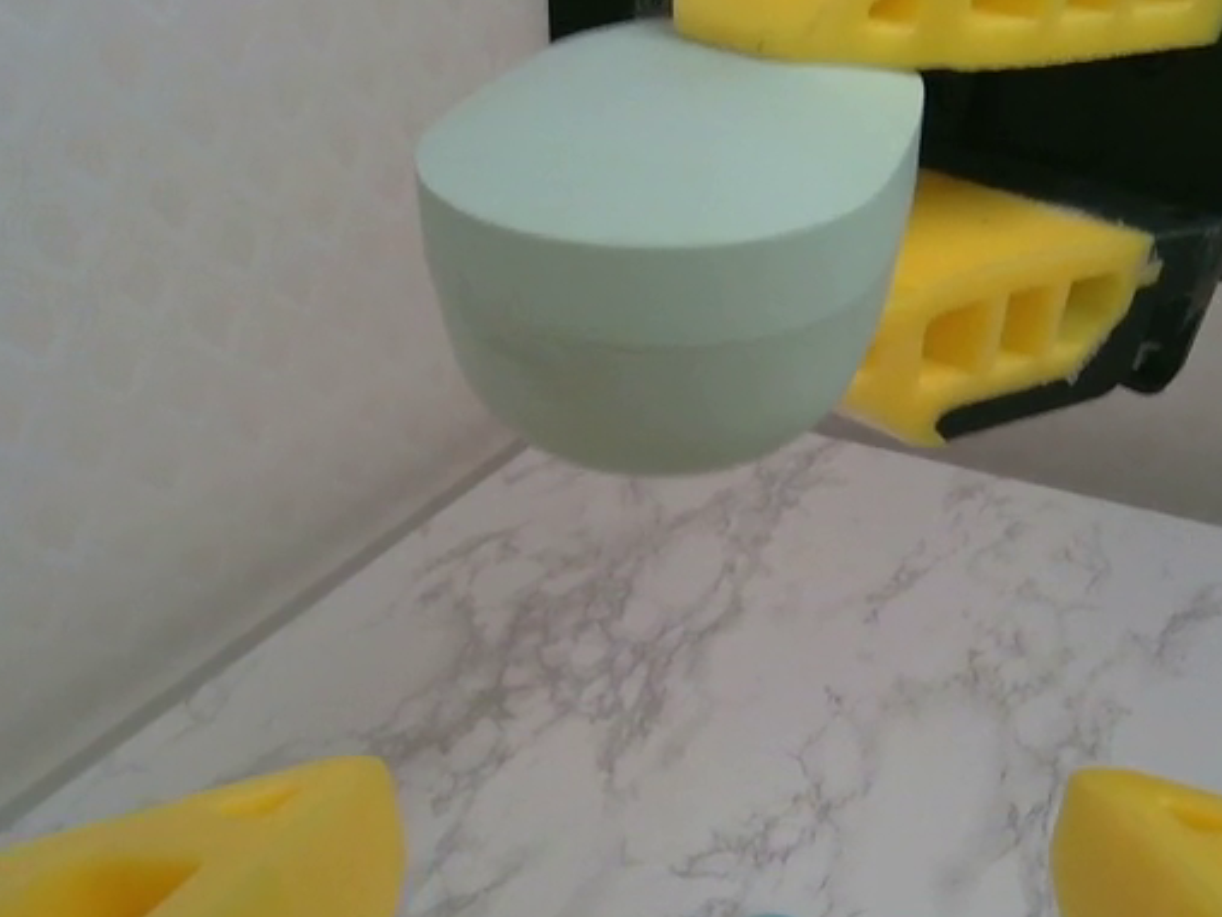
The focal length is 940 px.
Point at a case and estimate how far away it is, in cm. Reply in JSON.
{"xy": [672, 263], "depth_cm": 6.5}
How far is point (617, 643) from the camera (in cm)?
58.8
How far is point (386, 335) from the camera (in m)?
0.68
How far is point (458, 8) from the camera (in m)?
0.66
